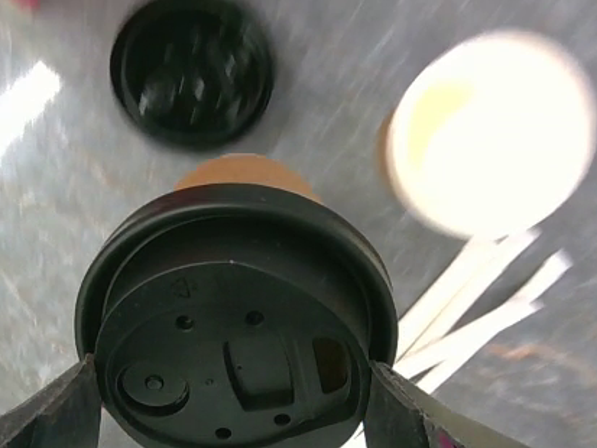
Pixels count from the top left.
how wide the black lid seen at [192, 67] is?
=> 88mm
